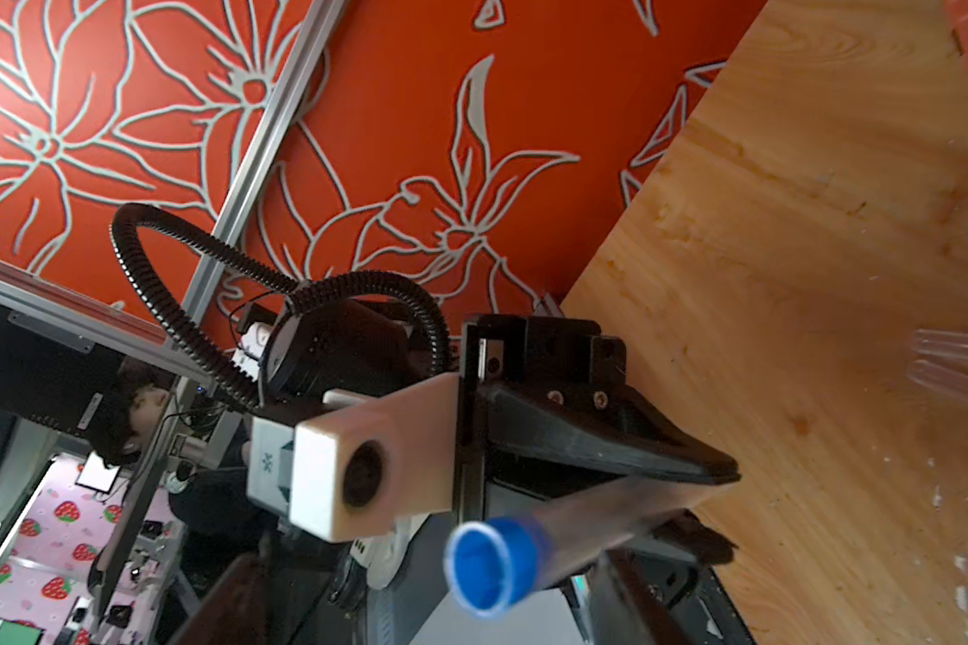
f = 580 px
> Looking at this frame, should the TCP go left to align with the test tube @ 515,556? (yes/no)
No.
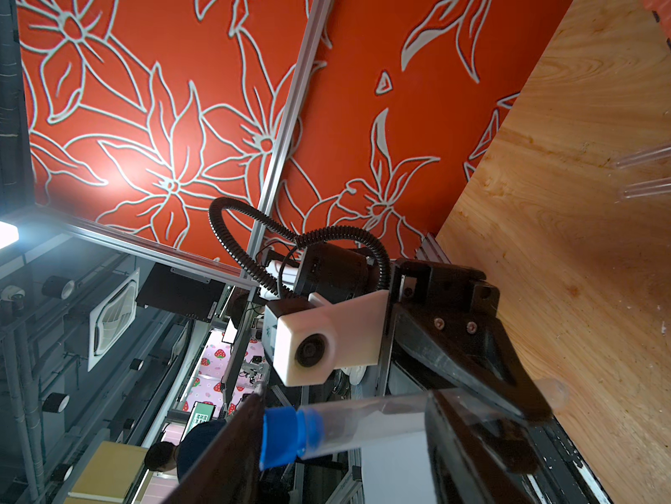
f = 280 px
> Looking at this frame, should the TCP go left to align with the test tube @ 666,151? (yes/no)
No.
